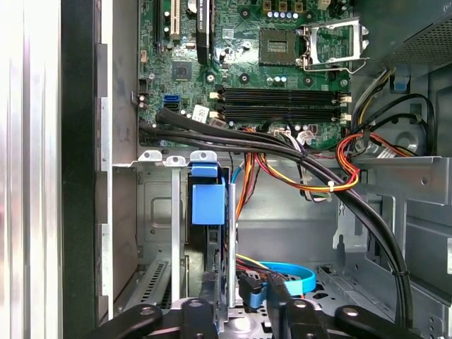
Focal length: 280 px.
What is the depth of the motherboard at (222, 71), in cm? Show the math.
Physical span ≈ 24.3 cm
Edge pixels: (138, 70), (347, 74)
Span in the image = √((347 - 138)² + (74 - 70)²) = 209 px
Distance from the camera = focal length × physical span / span in the image = 280 × 24.3 / 209 = 32.6 cm
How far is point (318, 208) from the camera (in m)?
0.351
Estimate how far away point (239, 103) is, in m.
0.319
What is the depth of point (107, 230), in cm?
17.0
